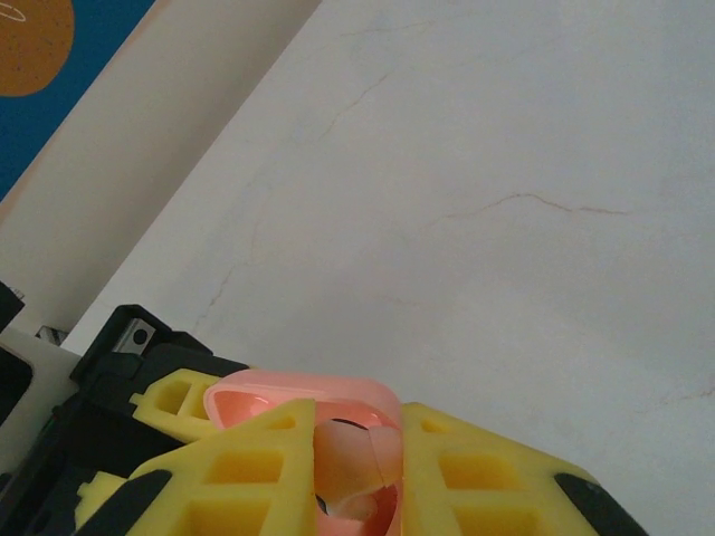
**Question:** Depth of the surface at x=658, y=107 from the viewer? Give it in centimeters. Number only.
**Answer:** 28.1

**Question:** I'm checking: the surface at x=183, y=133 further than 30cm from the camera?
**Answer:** Yes.

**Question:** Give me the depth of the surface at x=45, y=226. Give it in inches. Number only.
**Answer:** 21.5

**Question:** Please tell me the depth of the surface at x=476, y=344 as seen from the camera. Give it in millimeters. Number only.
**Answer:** 278

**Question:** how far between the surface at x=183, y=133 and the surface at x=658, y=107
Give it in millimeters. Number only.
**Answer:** 548

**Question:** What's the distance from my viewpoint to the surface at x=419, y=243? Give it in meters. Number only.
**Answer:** 0.333

